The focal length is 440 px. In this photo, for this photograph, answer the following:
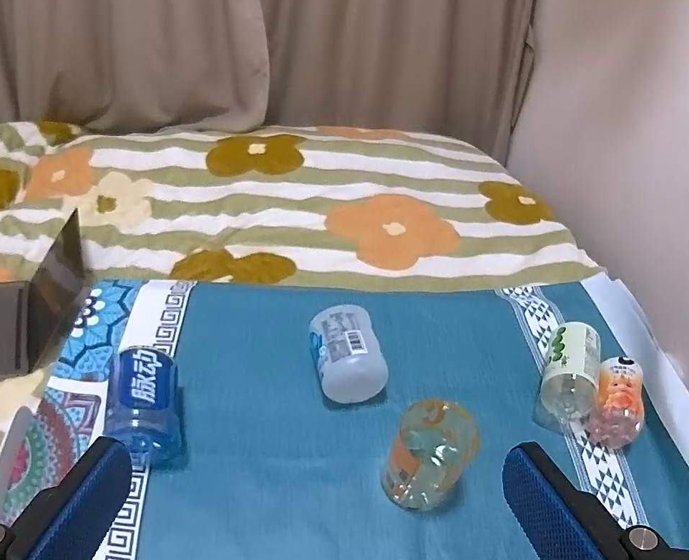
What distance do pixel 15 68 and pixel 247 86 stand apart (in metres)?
0.855

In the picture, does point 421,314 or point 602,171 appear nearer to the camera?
point 421,314

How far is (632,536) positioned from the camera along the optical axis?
6.3 centimetres

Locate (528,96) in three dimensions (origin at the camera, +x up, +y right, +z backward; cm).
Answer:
(66.3, 65.7, -138.5)

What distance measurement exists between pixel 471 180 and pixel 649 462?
0.985 metres

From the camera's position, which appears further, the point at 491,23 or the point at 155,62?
the point at 491,23

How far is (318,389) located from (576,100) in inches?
48.55

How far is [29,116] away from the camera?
3.953 ft

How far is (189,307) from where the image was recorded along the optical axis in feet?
1.558

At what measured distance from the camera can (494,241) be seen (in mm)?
972

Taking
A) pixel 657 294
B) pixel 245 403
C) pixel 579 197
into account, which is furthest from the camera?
pixel 579 197

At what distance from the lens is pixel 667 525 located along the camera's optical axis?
30.4 cm

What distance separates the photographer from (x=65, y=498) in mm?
70

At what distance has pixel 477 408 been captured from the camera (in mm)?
411

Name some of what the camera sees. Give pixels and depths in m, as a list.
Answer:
- floral striped quilt [252, 199]: 1.012 m
- open laptop [8, 321]: 0.663 m
- blue cloth table [266, 558]: 0.280 m

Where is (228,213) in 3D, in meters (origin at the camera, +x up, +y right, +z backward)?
(0.154, -0.259, -0.967)

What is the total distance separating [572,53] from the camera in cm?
111.3

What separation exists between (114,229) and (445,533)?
901mm
